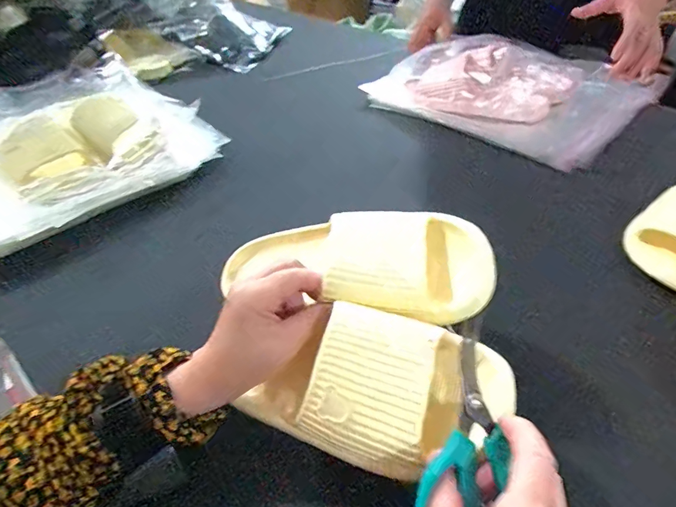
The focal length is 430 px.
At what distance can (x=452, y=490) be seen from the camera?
242 mm

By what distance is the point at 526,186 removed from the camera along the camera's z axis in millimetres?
614

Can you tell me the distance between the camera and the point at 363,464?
292 millimetres

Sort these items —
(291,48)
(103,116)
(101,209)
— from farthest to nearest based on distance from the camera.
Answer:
1. (291,48)
2. (103,116)
3. (101,209)

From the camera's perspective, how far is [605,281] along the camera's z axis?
51.1 centimetres

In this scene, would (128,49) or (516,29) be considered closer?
(516,29)

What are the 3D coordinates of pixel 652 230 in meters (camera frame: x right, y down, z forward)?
(0.343, -0.025, 0.464)

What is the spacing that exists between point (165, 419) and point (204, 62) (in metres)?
0.922

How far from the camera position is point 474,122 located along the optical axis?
2.243 feet

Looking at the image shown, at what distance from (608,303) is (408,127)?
0.431 m

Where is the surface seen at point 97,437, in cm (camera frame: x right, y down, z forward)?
(-17.3, 13.3, 30.6)

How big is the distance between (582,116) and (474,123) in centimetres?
17.0

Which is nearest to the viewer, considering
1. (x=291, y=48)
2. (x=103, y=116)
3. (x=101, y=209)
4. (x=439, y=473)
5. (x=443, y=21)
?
(x=439, y=473)

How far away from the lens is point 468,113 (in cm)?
69.6

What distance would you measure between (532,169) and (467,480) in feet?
1.625

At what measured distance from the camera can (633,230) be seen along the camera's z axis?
49.1 cm

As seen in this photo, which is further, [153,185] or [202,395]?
[153,185]

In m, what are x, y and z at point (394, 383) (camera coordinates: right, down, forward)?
(0.038, 0.087, 0.286)

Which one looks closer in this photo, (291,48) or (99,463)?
(99,463)

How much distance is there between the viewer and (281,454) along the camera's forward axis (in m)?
0.345

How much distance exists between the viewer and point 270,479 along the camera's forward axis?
0.341m

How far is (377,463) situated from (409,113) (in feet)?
2.043

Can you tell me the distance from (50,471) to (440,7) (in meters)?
0.973
